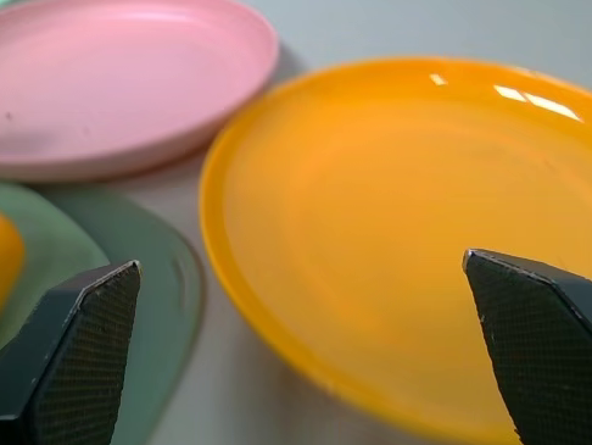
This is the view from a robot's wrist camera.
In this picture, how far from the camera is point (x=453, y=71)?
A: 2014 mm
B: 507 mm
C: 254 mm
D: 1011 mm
C
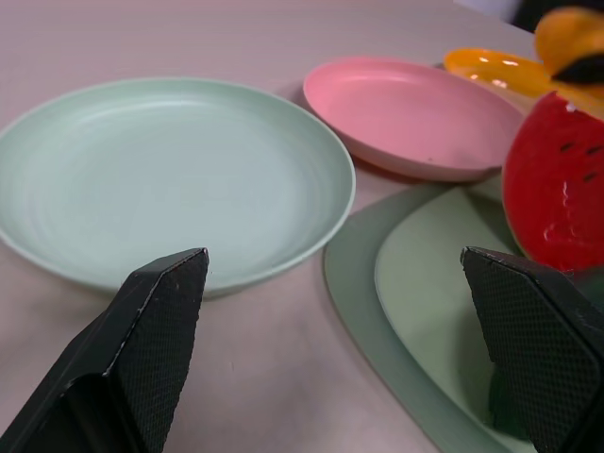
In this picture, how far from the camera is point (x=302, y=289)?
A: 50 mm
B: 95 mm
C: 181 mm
C
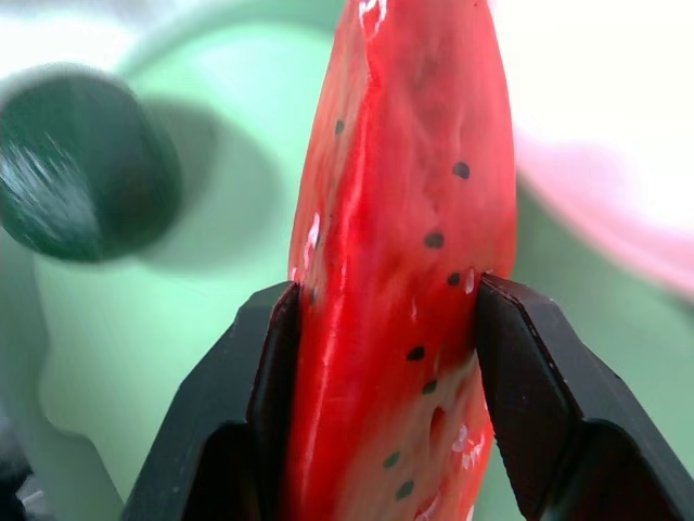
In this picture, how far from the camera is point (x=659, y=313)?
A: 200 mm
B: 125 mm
B
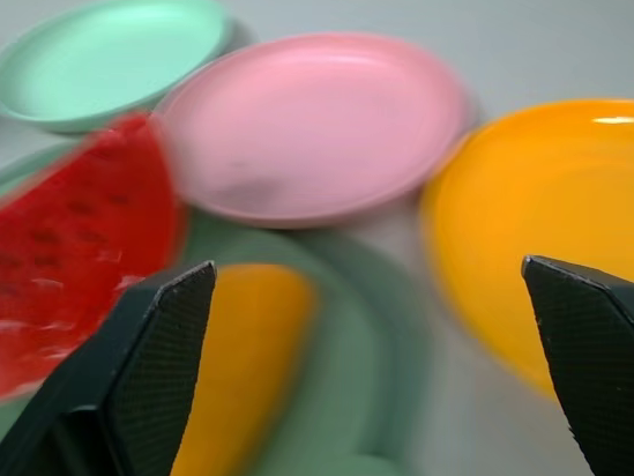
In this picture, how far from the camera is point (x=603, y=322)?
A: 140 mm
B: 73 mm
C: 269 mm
B
